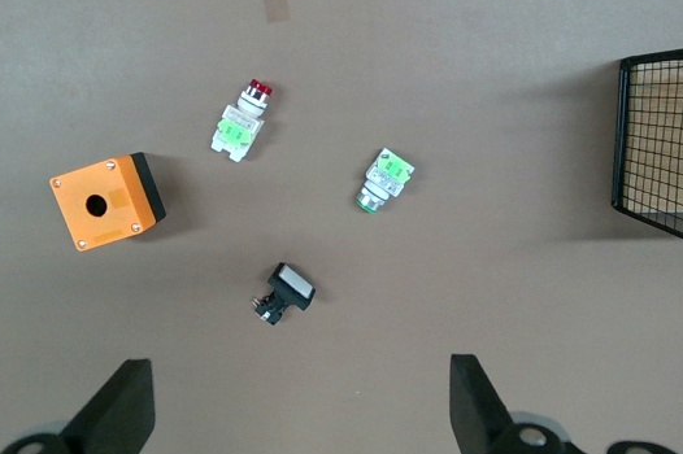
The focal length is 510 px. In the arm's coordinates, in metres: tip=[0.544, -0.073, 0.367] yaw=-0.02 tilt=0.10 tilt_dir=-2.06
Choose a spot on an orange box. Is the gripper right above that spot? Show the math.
Orange box: pixel (108, 199)
Spot straight below the gripper: (342, 175)
Error right in the picture ≈ -0.224 m
Error up in the picture ≈ -0.009 m
Picture right, in the arm's axes = (cos(yaw), sin(yaw)) = (cos(-0.02), sin(-0.02)) = (1.000, -0.020)
Picture up, in the arm's axes = (-sin(yaw), cos(yaw)) = (0.020, 1.000)
Move = error right × picture right + error up × picture up = -0.224 × (1.000, -0.020) + (-0.009) × (0.020, 1.000) = (-0.224, -0.005) m
Goal = tip + move = (0.544, -0.073) + (-0.224, -0.005) = (0.320, -0.078) m
Distance to move = √((-0.224)² + (-0.005)²) = 0.224 m
Lined up (within 0.02 m)? 0.224 ≥ 0.02, so no
